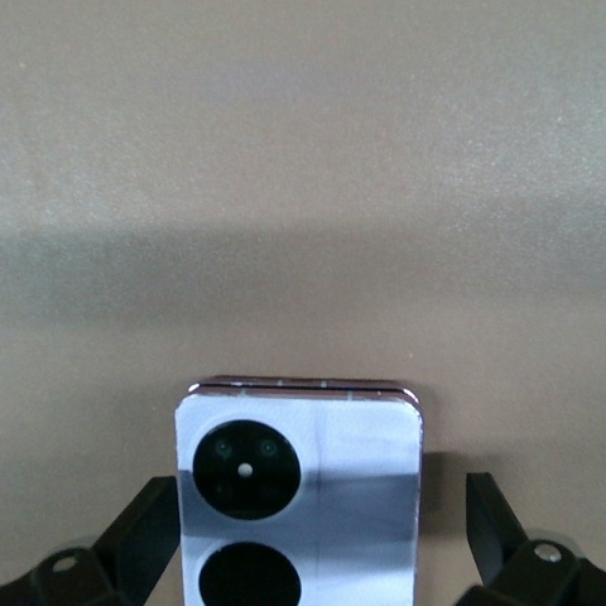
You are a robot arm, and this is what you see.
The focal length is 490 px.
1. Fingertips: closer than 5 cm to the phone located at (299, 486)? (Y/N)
Y
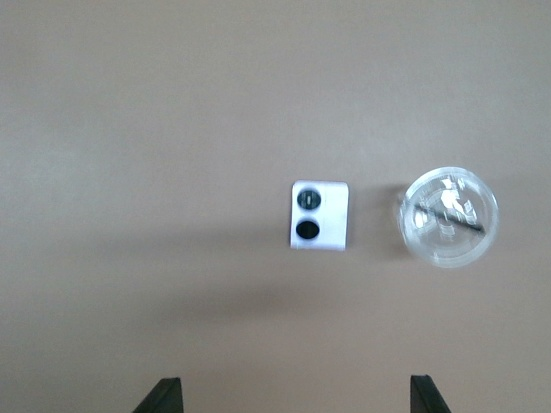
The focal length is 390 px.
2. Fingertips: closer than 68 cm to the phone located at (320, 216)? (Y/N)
Y
